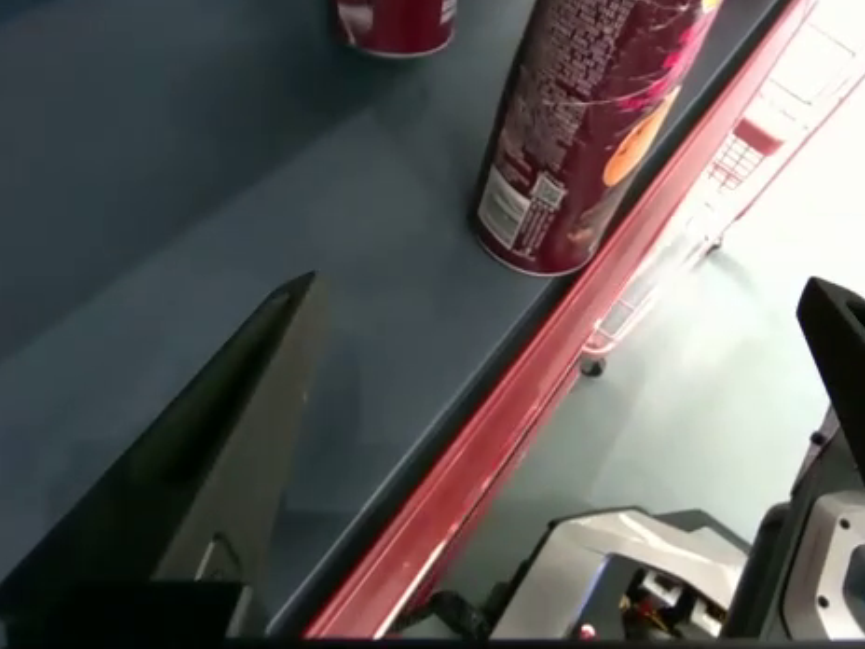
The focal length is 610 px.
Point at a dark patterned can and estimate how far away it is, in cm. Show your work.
Location: (396, 12)
Edges: (332, 17), (453, 17)
Size in the image = 453 - 332 = 121 px
Physical size ≈ 5.8 cm
Depth = focal length · physical size / size in the image = 610 · 5.8 / 121 = 29.2 cm
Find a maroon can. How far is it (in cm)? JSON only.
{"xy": [619, 27], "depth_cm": 19.3}
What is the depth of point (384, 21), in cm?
28.6
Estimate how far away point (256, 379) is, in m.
0.090
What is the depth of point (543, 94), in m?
0.221
